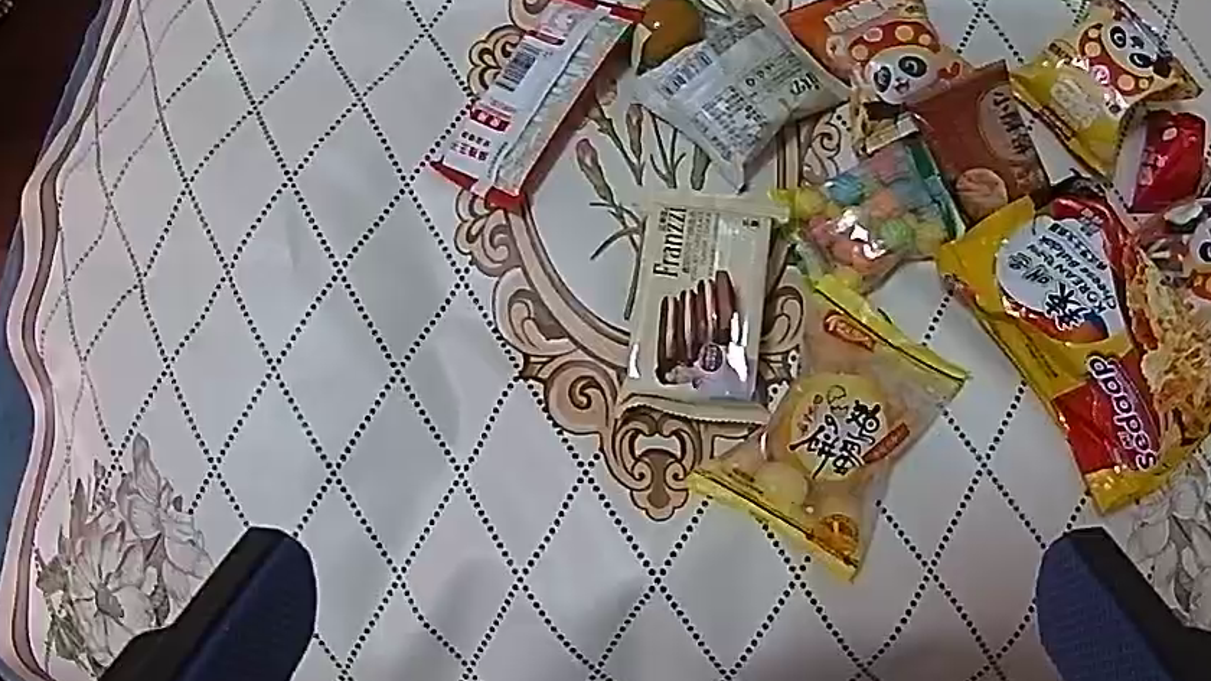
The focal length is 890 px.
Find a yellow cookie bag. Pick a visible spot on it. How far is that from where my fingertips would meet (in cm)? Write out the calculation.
Where the fingertips would meet: pixel (672, 504), depth ≈ 13.1 cm
Yellow cookie bag: pixel (868, 391), depth ≈ 40.8 cm
Forward = object depth - fingertip depth = 40.8 - 13.1 = 27.7 cm
Right of the fingertips ≈ 9.2 cm
Down from the fingertips ≈ 2.1 cm
Straight-line distance = sqrt(forward^2 + right^2 + down^2) = sqrt(27.7^2 + 9.2^2 + 2.1^2) = 29.3 cm
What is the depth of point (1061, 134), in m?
0.460
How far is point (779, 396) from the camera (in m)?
0.414
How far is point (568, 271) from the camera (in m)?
0.447
